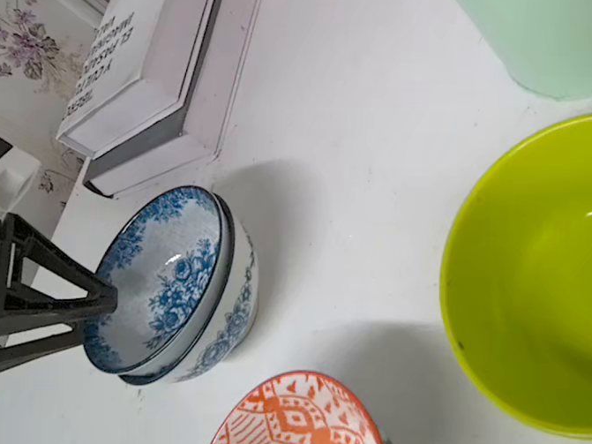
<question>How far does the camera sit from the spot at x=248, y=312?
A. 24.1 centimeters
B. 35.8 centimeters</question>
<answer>B</answer>
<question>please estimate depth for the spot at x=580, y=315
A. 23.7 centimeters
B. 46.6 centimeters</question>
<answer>A</answer>
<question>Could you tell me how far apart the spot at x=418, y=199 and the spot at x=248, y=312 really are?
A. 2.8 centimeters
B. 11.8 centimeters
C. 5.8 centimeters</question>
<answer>B</answer>
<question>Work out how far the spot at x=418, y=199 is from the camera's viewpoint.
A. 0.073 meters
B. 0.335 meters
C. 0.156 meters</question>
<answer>B</answer>
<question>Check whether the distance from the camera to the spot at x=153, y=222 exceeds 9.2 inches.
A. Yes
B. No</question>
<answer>A</answer>
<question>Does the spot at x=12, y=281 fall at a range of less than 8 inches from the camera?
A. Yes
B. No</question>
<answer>B</answer>
